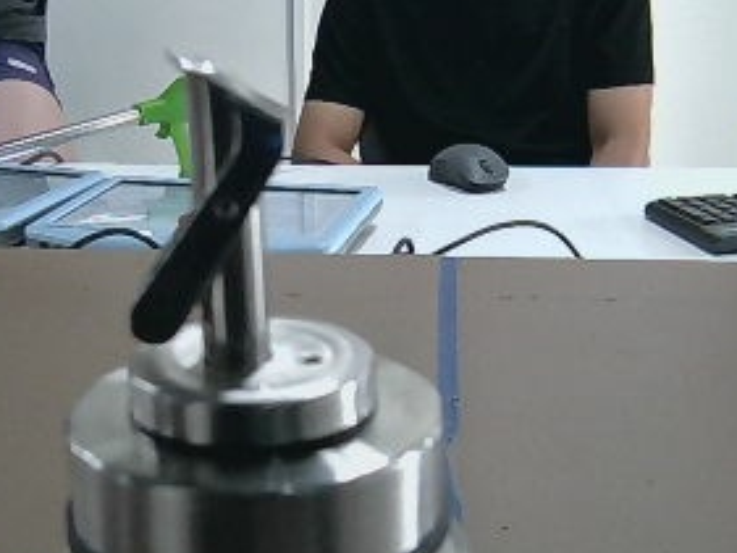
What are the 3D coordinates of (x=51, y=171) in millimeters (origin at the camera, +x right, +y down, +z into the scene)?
(-346, -115, 1312)

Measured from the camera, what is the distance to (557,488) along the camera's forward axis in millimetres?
491

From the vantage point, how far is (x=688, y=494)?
0.49 m

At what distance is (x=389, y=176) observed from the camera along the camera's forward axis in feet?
4.71

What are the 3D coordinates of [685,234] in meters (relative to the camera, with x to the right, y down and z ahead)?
(0.296, -0.038, 1.177)

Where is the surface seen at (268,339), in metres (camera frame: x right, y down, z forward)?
(-0.013, 0.008, 0.157)

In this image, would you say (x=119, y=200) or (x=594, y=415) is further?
(x=119, y=200)

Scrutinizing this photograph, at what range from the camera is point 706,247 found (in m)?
1.14

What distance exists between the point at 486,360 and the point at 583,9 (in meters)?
1.19

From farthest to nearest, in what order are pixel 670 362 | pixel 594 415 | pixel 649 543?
pixel 670 362
pixel 594 415
pixel 649 543

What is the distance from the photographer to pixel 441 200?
1318 mm

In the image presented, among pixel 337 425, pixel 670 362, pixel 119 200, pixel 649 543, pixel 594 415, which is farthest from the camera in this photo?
pixel 119 200

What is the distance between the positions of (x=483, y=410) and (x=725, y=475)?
0.11m

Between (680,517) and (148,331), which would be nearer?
(148,331)

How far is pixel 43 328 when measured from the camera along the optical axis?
2.147 feet

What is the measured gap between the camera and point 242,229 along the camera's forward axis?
150 millimetres

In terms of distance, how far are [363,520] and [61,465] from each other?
1.259 feet

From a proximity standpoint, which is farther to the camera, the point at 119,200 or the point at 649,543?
the point at 119,200

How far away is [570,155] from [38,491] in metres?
1.38

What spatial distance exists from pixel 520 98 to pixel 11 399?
50.18 inches

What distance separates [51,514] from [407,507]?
13.56 inches

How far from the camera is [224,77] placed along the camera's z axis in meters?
0.15

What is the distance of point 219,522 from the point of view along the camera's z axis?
13.9 centimetres
